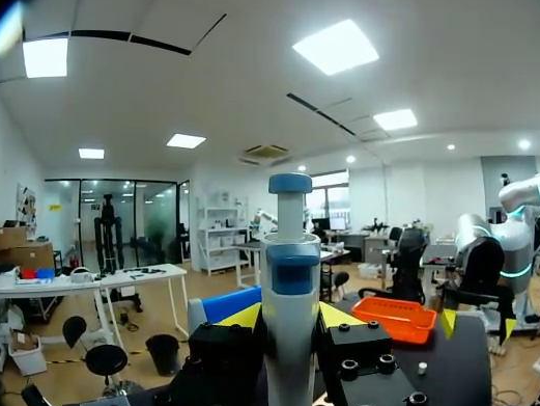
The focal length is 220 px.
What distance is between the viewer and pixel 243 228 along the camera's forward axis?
5328 mm

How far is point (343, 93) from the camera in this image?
92.19 inches

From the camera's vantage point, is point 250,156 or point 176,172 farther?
point 176,172

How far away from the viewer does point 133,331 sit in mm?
1755

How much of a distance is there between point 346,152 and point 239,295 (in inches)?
176.56

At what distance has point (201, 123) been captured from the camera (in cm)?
311.7

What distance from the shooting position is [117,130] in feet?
9.20

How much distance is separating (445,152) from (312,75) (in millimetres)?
3639

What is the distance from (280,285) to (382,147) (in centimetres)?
463.7

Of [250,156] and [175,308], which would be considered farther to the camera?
[250,156]

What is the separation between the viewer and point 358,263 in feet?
16.00

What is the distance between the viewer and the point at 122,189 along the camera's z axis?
190.48 inches

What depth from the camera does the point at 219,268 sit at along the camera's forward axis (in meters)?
4.72

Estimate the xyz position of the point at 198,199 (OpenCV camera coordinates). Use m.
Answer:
(-1.664, -0.091, 4.949)

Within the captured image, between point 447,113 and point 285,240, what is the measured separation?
11.845 feet

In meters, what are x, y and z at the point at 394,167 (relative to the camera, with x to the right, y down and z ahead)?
(3.041, -0.934, 4.788)

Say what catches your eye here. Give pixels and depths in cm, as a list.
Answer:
- pipette [289, 348]: 7.2 cm

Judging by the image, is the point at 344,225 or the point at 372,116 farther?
the point at 344,225
